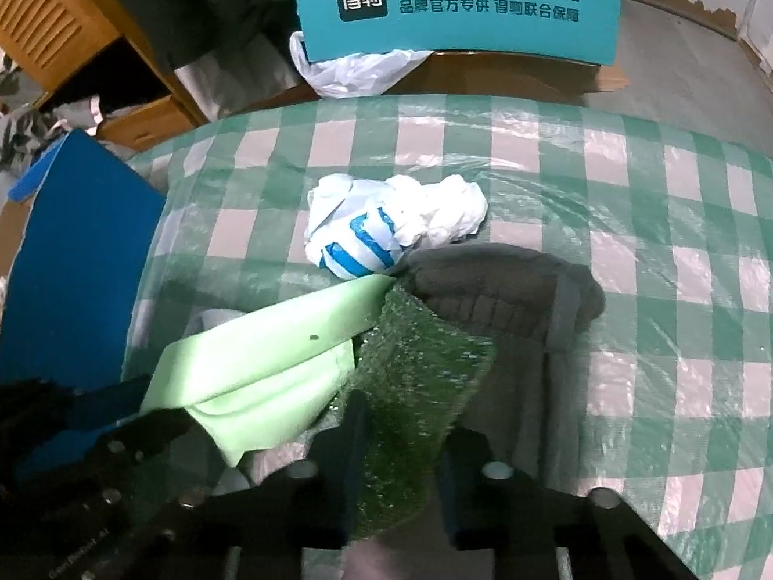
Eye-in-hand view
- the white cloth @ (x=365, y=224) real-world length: 8.6 centimeters
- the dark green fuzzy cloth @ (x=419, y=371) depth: 11.3 centimeters
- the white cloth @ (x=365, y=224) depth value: 15.9 centimeters
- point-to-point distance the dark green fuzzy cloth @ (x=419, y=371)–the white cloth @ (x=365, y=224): 7.8 centimeters
